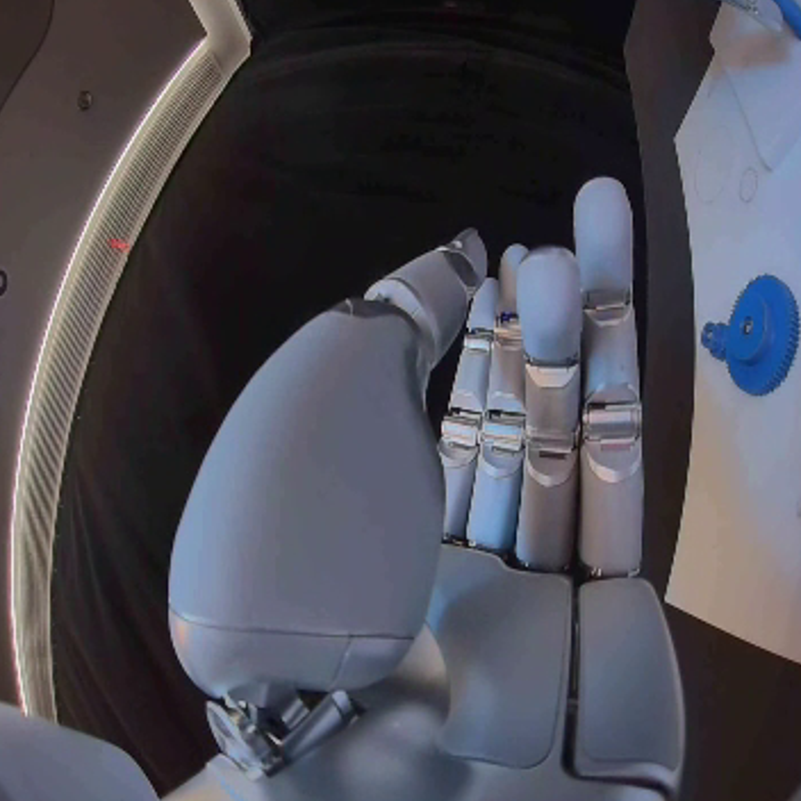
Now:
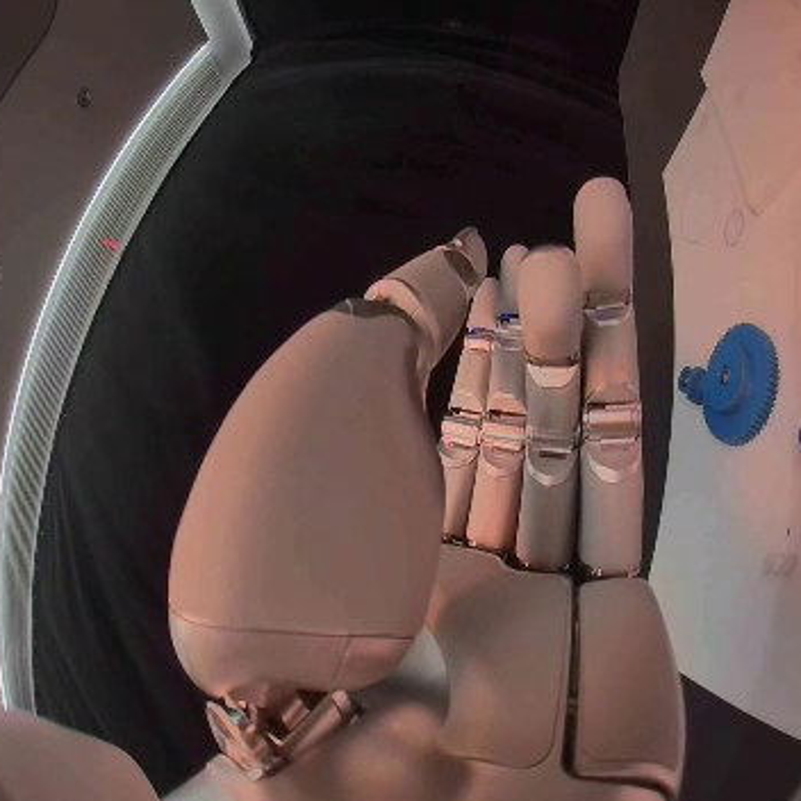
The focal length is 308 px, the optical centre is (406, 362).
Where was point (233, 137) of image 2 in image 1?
[235, 130]
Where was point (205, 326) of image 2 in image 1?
[216, 318]
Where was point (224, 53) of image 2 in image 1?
[223, 47]
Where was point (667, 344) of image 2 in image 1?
[688, 302]
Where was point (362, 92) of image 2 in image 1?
[365, 76]
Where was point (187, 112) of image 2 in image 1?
[188, 109]
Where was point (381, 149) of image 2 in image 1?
[386, 131]
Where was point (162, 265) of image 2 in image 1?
[170, 261]
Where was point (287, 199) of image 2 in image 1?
[294, 186]
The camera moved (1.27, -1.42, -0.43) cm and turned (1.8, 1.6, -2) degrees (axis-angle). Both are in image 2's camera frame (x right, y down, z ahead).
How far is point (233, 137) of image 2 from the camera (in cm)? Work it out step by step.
Same point in image 1: (235, 130)
Lens distortion: too large to triangulate
Depth by eye ≈ 106.0 cm
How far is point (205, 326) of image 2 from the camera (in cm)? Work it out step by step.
Same point in image 1: (216, 318)
Lens distortion: too large to triangulate
Depth by eye ≈ 77.2 cm
